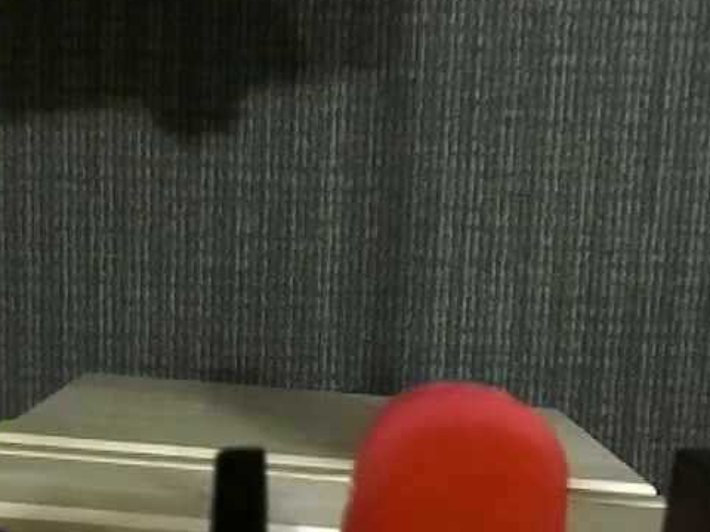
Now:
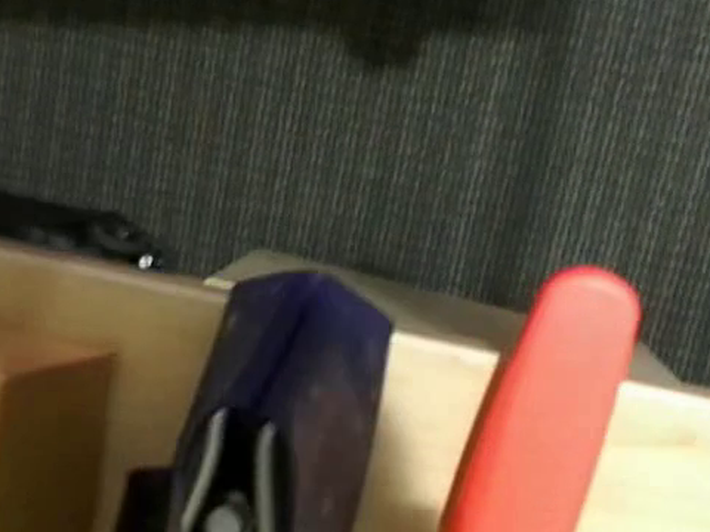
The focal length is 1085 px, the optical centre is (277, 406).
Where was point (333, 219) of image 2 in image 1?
[174, 321]
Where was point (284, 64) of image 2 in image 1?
[85, 151]
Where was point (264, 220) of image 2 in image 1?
[93, 338]
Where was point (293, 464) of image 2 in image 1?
moved
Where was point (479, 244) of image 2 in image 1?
[350, 323]
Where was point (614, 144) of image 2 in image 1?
[482, 183]
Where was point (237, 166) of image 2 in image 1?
[50, 278]
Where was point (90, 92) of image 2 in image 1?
out of view
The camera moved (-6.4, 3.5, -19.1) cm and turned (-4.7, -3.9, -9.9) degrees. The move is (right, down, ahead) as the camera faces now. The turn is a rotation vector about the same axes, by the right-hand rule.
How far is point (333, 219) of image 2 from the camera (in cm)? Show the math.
Same point in image 1: (174, 321)
Lens distortion: small
Corrected for the turn = (174, 321) rotated by (4.7, 3.9, 9.9) degrees = (271, 221)
Disparity in x = 271 − 333 = -62 px
Pixels from centre = 271 − 277 = -6 px
Depth = (focal length × move right − pixels from centre × move ahead) ÷ disparity = (1085 × (-6.4) − (-6) × (-19.1)) ÷ (-62) = (-6944 − 114.6) ÷ (-62) = -7058.6 ÷ (-62) = 113.8 cm
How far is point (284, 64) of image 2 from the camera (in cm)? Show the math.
Same point in image 1: (85, 151)
Lens distortion: small
Corrected for the turn = (85, 151) rotated by (4.7, 3.9, 9.9) degrees = (211, 34)
Disparity in x = 211 − 284 = -73 px
Pixels from centre = 211 − 277 = -66 px
Depth = (focal length × move right − pixels from centre × move ahead) ÷ disparity = (1085 × (-6.4) − (-66) × (-19.1)) ÷ (-73) = (-6944 − 1260.6) ÷ (-73) = -8204.6 ÷ (-73) = 112.4 cm
